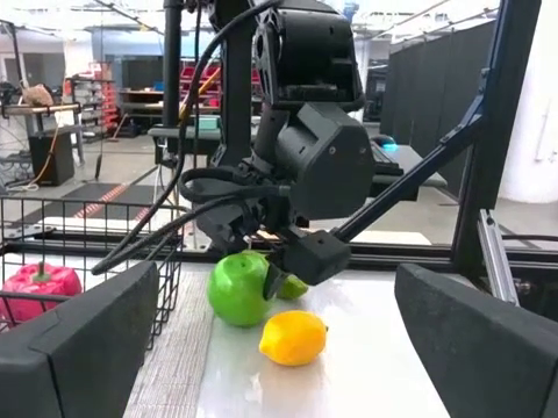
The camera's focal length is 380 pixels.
how far away is the spot at pixel (105, 278) from the camera in this shot
Write numbers in words.
Forty-nine centimetres.
The spot at pixel (527, 50) — depth? Write numbers in words.
Forty-eight centimetres.
Find the depth of the spot at pixel (431, 388). Write numbers in words.
Thirty-five centimetres.
Is the spot at pixel (79, 53) or the spot at pixel (477, 383) the nearer one?
The spot at pixel (477, 383).
Let me know the depth of the spot at pixel (51, 167). Write numbers in words.
Three hundred thirty-five centimetres.
How far away from the viewer does the spot at pixel (420, 357) sit? Write numbers in words.
Ten centimetres.
Measure how far the spot at pixel (420, 357) and the spot at pixel (431, 388) are from each other. Write numbers in words.
Thirty centimetres.
